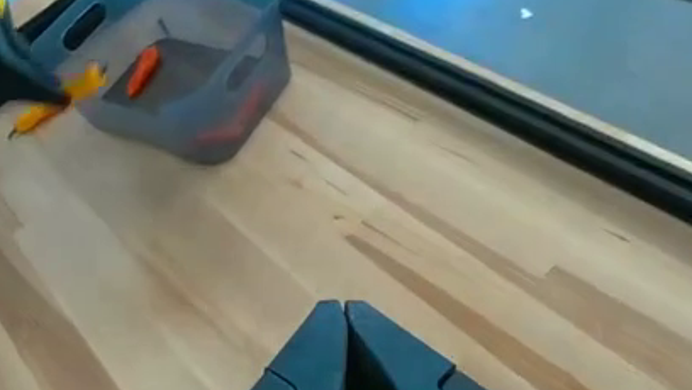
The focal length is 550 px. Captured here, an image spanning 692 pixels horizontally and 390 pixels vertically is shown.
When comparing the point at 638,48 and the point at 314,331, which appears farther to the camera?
the point at 638,48

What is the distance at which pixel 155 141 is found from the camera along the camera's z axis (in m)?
0.459

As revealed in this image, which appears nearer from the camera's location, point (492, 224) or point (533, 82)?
point (492, 224)

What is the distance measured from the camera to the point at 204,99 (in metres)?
0.399

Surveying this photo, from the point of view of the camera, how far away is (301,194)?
0.416 m

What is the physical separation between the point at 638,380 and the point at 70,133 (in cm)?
49.2

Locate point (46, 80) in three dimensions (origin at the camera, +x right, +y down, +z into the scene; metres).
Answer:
(-0.215, -0.082, 0.382)

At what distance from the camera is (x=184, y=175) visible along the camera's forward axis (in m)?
0.449

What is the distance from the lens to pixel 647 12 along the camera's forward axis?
1715 mm

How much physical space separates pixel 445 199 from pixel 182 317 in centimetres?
20.1

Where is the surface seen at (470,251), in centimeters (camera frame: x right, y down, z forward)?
(8.0, 3.7, 36.4)

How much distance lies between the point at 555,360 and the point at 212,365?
0.207 metres

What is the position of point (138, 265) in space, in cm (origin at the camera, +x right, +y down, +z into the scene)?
(-15.8, 5.3, 40.3)

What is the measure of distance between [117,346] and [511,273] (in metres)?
0.267

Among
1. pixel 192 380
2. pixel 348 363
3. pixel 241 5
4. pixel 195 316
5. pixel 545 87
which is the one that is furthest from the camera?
pixel 545 87

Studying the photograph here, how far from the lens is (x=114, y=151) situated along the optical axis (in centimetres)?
48.1

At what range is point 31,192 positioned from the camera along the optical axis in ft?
1.542

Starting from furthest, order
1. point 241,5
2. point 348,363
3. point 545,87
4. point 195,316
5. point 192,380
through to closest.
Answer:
point 545,87, point 241,5, point 195,316, point 192,380, point 348,363

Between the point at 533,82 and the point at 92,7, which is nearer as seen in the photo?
the point at 92,7

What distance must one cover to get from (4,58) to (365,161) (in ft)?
0.849

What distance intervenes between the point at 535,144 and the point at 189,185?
264 mm

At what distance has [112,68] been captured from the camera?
1.764 feet

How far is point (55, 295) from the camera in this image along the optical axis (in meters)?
0.400
